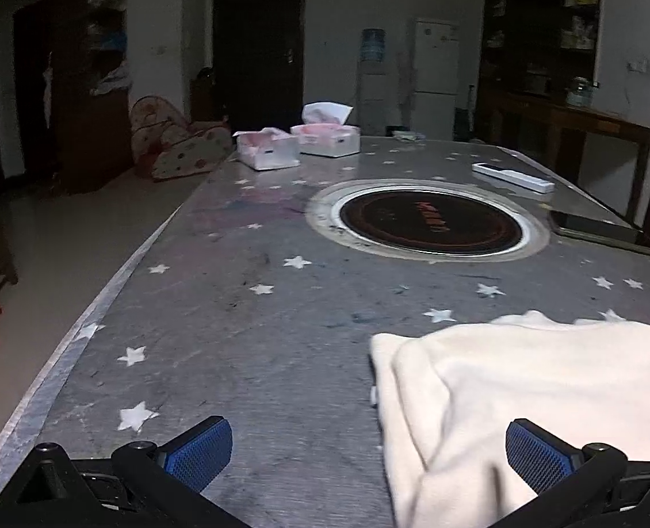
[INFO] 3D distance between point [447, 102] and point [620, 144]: 237 centimeters
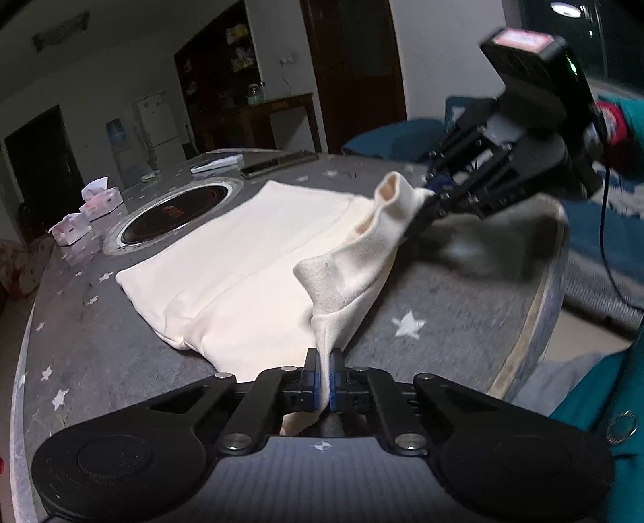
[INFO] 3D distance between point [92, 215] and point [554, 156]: 99 centimeters
